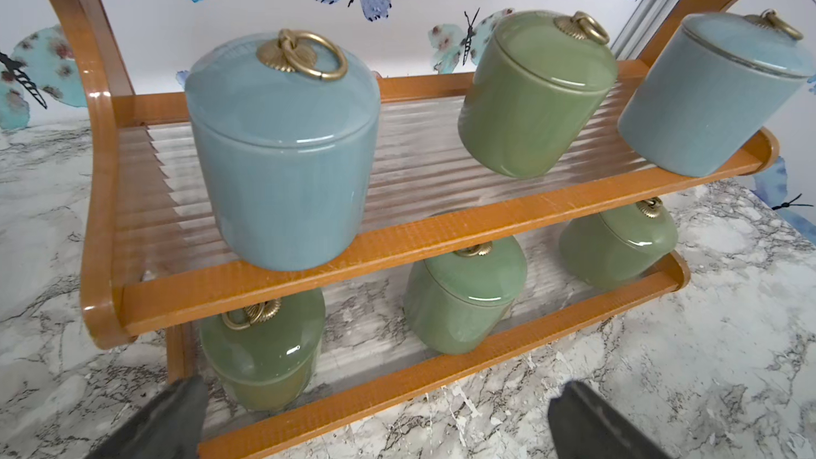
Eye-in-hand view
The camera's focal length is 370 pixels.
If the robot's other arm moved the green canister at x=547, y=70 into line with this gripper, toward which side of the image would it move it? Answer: left
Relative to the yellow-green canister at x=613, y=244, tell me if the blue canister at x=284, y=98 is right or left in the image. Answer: left
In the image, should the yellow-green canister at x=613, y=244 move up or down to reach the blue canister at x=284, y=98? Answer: up
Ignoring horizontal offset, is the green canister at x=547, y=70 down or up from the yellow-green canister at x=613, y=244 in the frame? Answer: up
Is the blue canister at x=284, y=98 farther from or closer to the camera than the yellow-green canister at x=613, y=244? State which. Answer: closer
